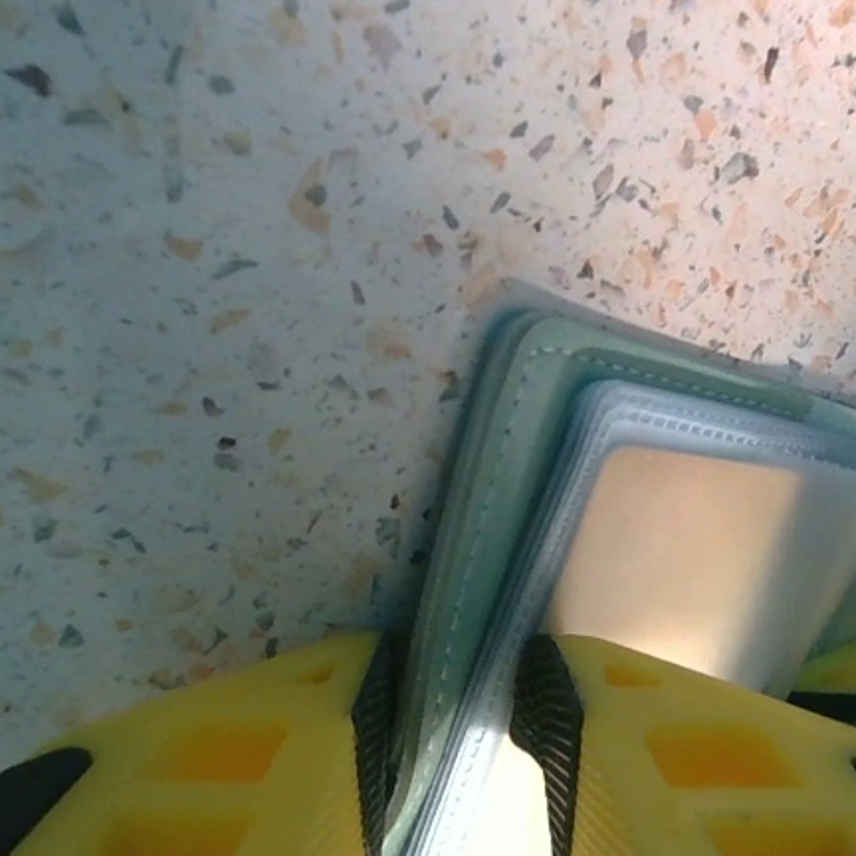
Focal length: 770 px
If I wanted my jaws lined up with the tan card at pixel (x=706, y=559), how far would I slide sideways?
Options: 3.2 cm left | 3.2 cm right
3.2 cm right

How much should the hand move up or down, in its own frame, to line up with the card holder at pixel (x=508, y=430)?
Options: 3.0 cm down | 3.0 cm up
3.0 cm up

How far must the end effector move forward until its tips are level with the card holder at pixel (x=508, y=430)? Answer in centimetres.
0.7 cm.

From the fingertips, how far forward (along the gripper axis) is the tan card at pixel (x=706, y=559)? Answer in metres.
0.016 m.

